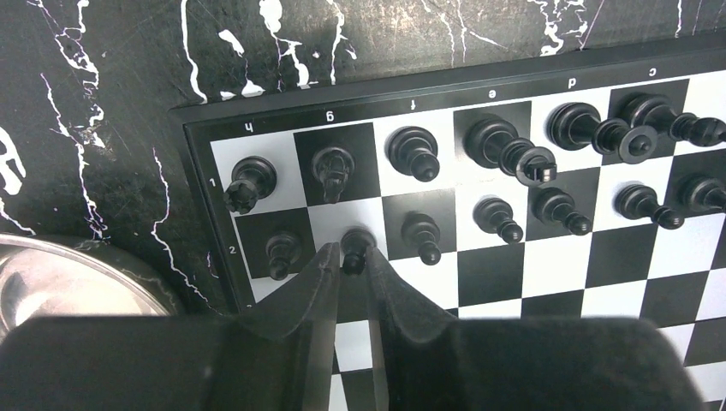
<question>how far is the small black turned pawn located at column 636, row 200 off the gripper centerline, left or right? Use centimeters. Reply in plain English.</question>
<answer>12.3 centimeters right to line up with the small black turned pawn located at column 636, row 200.</answer>
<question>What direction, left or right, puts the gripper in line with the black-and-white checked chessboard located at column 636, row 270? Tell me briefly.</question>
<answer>Right, I think.</answer>
